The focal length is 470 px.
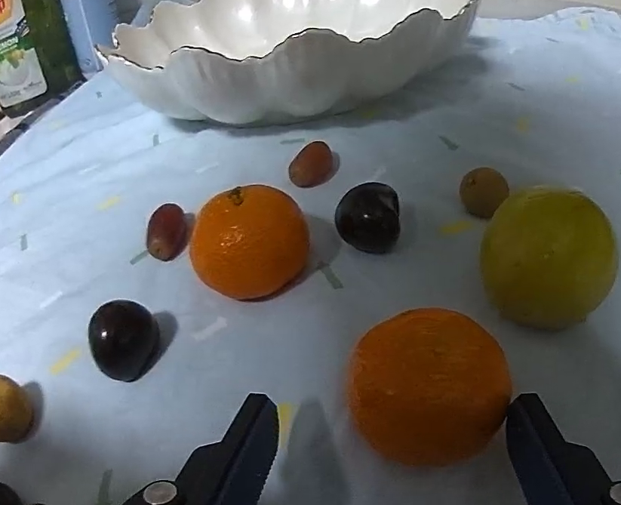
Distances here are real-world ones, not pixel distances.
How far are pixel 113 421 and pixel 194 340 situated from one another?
43 millimetres

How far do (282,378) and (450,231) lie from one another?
9.5 cm

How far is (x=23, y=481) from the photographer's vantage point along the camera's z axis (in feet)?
0.427

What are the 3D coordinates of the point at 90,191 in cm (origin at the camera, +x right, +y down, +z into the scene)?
(-14.0, -3.9, 26.8)

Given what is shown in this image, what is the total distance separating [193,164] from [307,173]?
3.10 inches

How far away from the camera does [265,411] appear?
11.1 centimetres

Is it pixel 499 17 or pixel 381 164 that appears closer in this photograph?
pixel 381 164

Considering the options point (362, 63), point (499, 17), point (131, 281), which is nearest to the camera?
point (131, 281)

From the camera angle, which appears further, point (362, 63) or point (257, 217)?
point (362, 63)

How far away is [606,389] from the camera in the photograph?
123 millimetres

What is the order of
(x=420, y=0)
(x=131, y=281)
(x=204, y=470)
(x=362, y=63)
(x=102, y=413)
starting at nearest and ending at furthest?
1. (x=204, y=470)
2. (x=102, y=413)
3. (x=131, y=281)
4. (x=362, y=63)
5. (x=420, y=0)

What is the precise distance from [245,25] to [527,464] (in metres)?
0.442

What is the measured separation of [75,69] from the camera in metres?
0.464

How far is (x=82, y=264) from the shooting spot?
0.215 meters

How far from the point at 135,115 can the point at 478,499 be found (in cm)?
34.4

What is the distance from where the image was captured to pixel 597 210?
0.417ft

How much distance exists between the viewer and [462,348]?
0.110 metres

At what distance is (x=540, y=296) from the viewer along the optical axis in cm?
12.9

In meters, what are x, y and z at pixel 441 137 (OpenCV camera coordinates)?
(0.072, -0.065, 0.247)

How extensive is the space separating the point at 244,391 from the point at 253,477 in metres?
0.052

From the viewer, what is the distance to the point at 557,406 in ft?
0.405

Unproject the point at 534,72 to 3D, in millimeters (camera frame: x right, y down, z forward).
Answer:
(167, -143, 310)

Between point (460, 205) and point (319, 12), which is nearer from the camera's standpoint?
point (460, 205)
